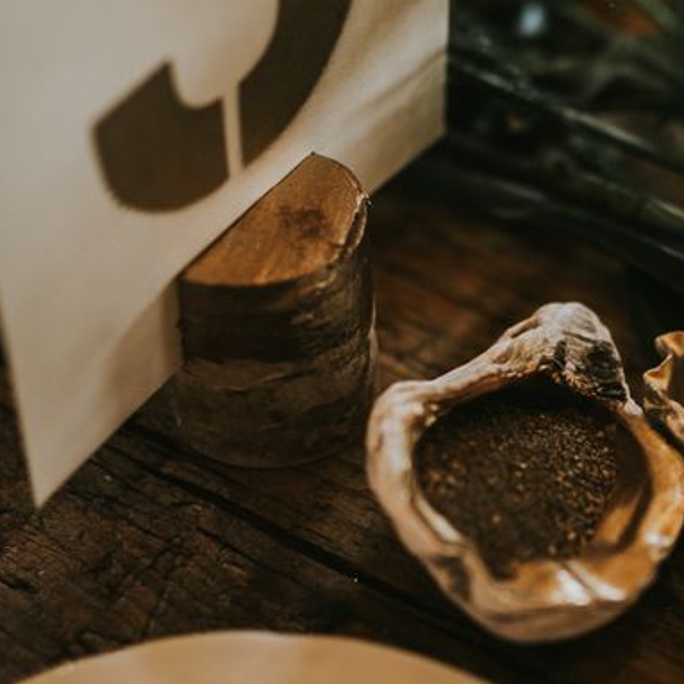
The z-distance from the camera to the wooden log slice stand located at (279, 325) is 46.6 cm.
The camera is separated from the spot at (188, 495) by 48.9 cm.
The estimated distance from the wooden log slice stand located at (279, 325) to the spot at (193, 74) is 5.8 cm.
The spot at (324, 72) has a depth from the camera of 48.8 cm.
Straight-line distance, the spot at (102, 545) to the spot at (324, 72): 11.4 cm.
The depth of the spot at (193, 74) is 44.8 cm.
